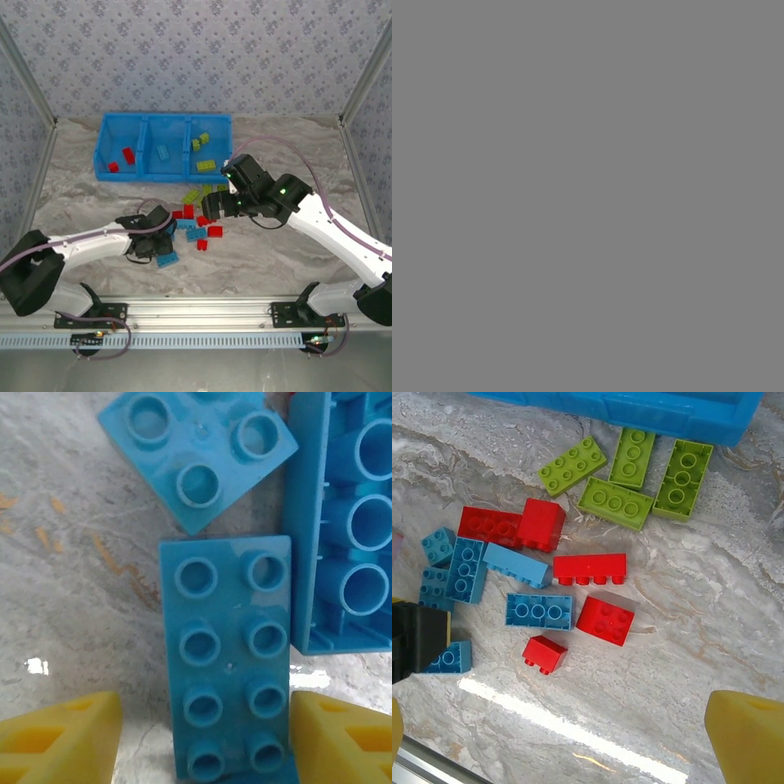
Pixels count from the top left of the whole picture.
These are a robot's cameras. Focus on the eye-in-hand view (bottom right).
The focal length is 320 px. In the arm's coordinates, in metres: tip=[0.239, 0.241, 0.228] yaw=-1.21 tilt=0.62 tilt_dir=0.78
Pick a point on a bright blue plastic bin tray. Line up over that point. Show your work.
Bright blue plastic bin tray: pixel (654, 413)
Where the gripper would land: (616, 651)
Offset right in the picture ~ 0.042 m
Offset up in the picture ~ 0.194 m
Picture right, in the arm's axes = (cos(yaw), sin(yaw)) = (cos(-1.21), sin(-1.21)) = (0.353, -0.936)
Picture up, in the arm's axes = (-sin(yaw), cos(yaw)) = (0.936, 0.353)
Move = offset right * picture right + offset up * picture up = 0.042 * (0.353, -0.936) + 0.194 * (0.936, 0.353) = (0.196, 0.029) m
Goal = tip + move = (0.239, 0.241) + (0.196, 0.029) = (0.435, 0.270) m
Length of the move = sqrt(0.196**2 + 0.029**2) = 0.198 m
Lined up already (within 0.02 m)? 0.198 >= 0.02, so no
